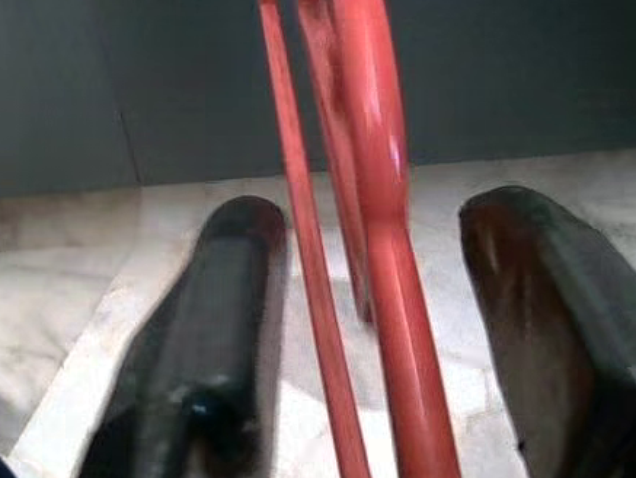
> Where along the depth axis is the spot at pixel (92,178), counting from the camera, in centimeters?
Maybe 88.0 centimeters.
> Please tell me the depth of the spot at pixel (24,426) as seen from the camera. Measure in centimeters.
The spot at pixel (24,426) sits about 89.2 centimeters away.
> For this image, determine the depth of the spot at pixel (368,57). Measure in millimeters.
The spot at pixel (368,57) sits about 87 millimeters away.
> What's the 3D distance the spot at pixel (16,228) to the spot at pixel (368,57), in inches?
Around 52.6 inches, point to point.
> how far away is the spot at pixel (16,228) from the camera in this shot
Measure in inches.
That's 49.1 inches.
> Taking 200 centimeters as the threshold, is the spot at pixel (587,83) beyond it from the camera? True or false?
False
